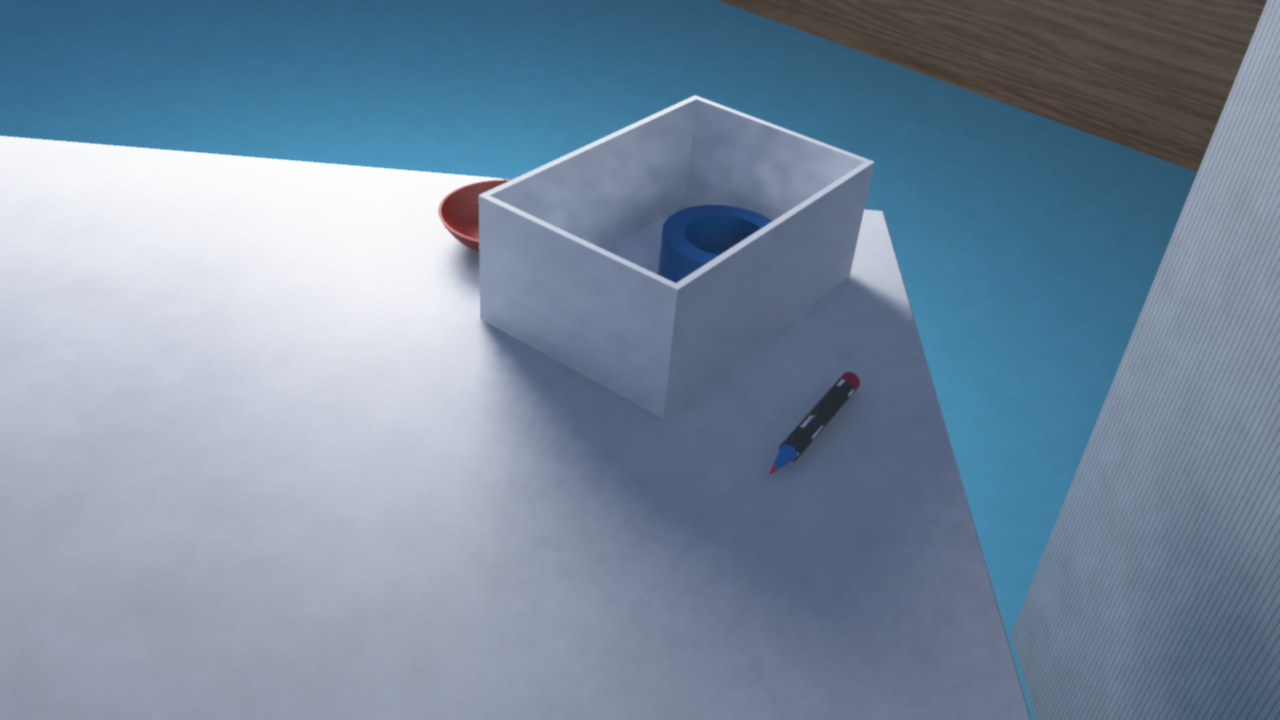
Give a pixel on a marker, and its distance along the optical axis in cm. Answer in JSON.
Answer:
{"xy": [816, 420], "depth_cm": 86.6}

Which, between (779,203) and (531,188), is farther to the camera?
(779,203)

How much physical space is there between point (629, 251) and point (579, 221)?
0.076 m

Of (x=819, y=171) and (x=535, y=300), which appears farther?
(x=819, y=171)

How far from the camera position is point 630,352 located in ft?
2.852

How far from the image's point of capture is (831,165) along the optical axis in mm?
1031

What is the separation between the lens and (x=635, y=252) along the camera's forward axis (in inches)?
42.40

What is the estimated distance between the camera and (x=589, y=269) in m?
0.858

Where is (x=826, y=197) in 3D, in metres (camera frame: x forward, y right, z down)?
(0.955, 0.159, -0.139)

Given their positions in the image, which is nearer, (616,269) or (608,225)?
(616,269)

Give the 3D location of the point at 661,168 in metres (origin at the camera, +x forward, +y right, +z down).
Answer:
(1.096, 0.021, -0.188)

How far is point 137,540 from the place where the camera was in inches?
28.91

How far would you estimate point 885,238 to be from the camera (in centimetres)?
114.3

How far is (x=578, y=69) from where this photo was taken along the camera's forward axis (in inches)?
124.84

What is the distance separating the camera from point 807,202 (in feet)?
3.065

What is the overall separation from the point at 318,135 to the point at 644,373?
2073mm

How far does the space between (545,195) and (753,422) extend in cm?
26.8

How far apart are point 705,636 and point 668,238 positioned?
415 millimetres
